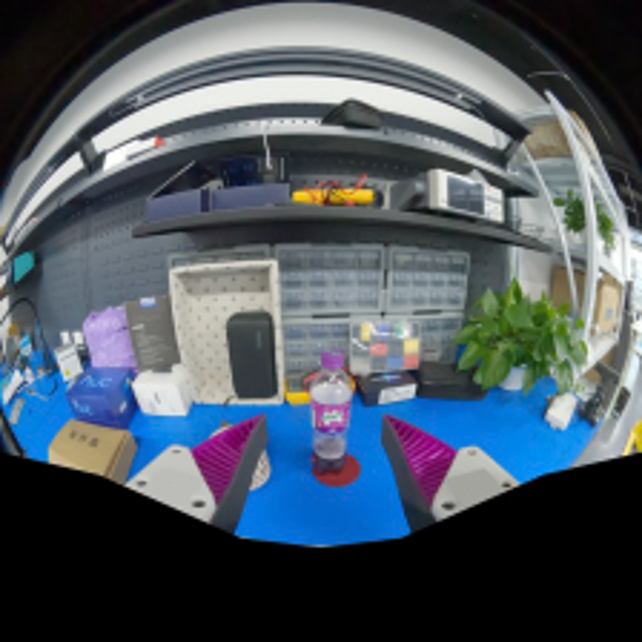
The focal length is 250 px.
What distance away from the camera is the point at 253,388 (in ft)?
1.911

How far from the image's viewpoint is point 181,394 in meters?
0.520

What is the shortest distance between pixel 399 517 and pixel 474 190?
2.031 feet

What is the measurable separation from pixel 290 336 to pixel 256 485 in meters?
0.394

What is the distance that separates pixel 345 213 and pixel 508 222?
2.605ft

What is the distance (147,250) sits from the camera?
2.212ft

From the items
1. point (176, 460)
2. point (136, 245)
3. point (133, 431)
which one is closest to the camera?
point (176, 460)

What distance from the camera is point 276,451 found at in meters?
0.444

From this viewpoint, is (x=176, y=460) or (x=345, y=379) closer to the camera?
(x=176, y=460)

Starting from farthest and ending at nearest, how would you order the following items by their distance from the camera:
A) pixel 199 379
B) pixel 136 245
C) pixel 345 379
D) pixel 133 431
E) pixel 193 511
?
pixel 136 245 → pixel 199 379 → pixel 133 431 → pixel 345 379 → pixel 193 511

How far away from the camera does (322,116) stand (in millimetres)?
560

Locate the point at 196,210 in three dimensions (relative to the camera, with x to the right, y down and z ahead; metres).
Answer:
(-0.268, -0.234, 0.450)

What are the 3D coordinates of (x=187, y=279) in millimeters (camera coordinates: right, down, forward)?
(-327, -99, 544)

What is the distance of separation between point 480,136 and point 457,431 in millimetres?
1014

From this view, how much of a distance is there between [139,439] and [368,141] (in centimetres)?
89.4

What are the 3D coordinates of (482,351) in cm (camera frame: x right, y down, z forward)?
(40.9, 7.9, 53.9)

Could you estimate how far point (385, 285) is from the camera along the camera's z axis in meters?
0.651

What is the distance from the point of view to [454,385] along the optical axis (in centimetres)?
55.8

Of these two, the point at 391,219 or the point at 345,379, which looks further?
the point at 391,219

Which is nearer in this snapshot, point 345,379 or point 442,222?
point 345,379

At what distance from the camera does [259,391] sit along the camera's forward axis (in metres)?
0.586

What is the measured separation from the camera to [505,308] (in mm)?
538

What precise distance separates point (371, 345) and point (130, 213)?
914mm
